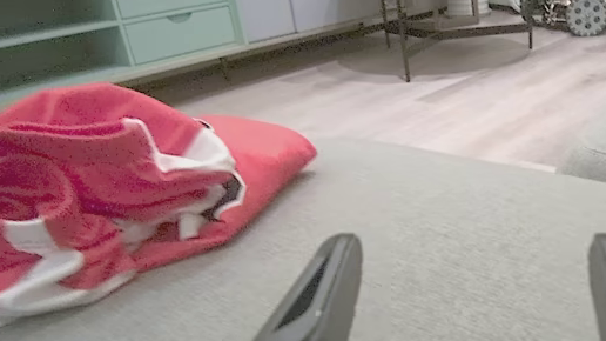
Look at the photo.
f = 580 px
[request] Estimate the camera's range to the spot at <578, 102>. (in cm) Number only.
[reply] 170.1
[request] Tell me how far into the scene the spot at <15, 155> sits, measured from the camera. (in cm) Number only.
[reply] 37.1
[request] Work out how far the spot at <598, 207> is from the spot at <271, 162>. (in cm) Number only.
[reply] 23.4
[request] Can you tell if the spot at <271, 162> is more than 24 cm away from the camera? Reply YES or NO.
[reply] YES
